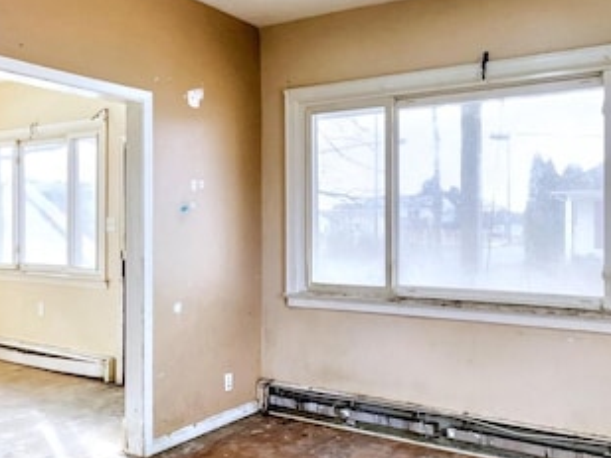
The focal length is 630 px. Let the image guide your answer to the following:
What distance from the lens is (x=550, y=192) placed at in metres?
3.50

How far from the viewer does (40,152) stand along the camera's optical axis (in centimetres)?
595

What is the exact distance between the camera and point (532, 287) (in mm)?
3555

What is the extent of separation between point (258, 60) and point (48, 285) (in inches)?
117

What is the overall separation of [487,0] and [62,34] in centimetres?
234

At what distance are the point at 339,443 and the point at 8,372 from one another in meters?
3.36

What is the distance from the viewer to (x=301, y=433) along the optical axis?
402cm

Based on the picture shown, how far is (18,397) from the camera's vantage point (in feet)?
15.7

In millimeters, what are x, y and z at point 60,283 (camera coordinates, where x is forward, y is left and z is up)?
(5699, 2228, -495)

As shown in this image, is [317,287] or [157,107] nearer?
[157,107]

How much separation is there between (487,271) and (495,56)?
4.07ft

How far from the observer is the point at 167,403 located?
3.75 metres

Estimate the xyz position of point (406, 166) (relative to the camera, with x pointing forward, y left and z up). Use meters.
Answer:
(4.02, -0.64, 0.40)

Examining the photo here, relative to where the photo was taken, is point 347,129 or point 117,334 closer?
point 347,129

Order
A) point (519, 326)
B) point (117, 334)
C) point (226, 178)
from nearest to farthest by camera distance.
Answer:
point (519, 326) → point (226, 178) → point (117, 334)

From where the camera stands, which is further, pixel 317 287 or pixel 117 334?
pixel 117 334

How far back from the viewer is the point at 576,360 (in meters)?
3.40

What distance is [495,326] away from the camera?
3650mm

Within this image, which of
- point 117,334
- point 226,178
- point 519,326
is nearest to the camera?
point 519,326

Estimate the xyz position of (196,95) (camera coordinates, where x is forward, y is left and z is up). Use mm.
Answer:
(3975, 687, 841)

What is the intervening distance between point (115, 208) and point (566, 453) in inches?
154

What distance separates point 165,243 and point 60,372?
8.50ft

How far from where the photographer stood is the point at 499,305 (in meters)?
3.64
